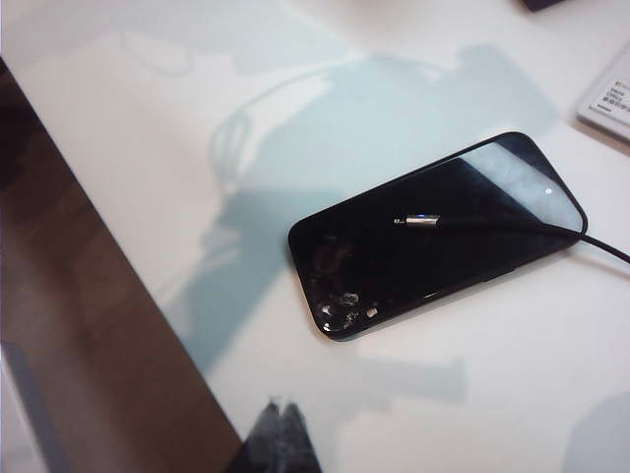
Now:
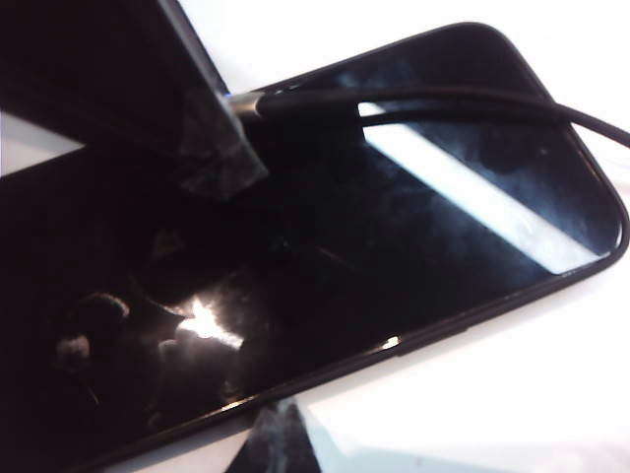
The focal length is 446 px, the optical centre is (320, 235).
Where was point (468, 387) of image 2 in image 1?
[544, 385]
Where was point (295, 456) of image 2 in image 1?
on the gripper
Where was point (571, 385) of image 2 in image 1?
[595, 391]
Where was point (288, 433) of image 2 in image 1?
on the gripper
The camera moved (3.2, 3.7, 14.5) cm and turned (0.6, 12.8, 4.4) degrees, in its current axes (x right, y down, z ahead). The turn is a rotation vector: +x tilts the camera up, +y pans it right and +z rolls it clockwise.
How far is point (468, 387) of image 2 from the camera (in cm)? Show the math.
In image 1: (544, 385)
Lens distortion: small
Without the rotation = (544, 385) rotated by (-0.6, -12.8, -4.4) degrees = (440, 365)
Parallax in x = 440 − 468 = -28 px
Pixels from centre = 440 − 320 = 120 px
Depth = (focal length × move right − pixels from centre × move ahead) / parallax = (446 × 3.2 − 120 × 14.5) / (-28) = (1427.2 − 1740) / (-28) = -312.8 / (-28) = 11.2 cm
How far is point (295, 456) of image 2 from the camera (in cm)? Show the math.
In image 1: it moves with the camera, so can't triangulate
Depth by eye ≈ 8.0 cm
